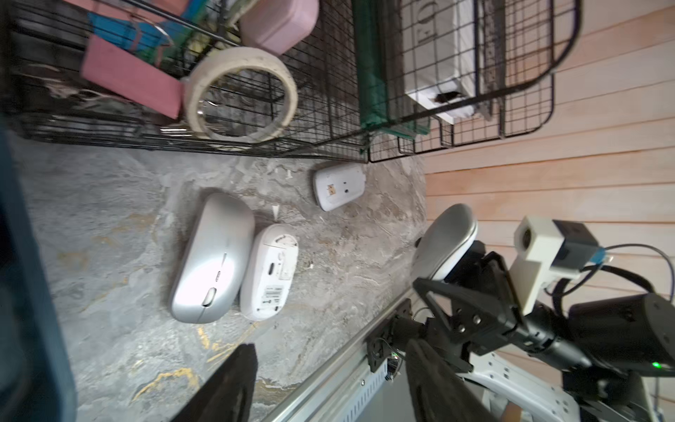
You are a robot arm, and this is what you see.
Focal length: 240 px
Operator: Along the gripper frame's vertical axis, how far is the tape roll at pixel (230, 60) from where the gripper points? Reply in plain English.
Robot: Seen from the wrist camera, the tape roll at pixel (230, 60) sits off the gripper axis vertically, at 103 millimetres up.
Operator: Determine how far the end effector tips are from the white mouse at pixel (268, 279). Reply in plain English.
Robot: The distance from the fingertips to the white mouse at pixel (268, 279) is 160 millimetres.
Operator: Horizontally speaking, is the tape roll at pixel (230, 60) right of the tool tip? Reply YES or NO.
Robot: NO
Operator: Horizontally speaking, is the grey mouse at pixel (207, 285) right of the tool tip? Reply YES or NO.
Robot: NO
Operator: How far forward, along the gripper's axis, is the grey mouse at pixel (207, 285) from the tips of the jaws? Reply in plain English.
Robot: Looking down the gripper's axis, the fingertips are behind the grey mouse at pixel (207, 285) by 94 millimetres.
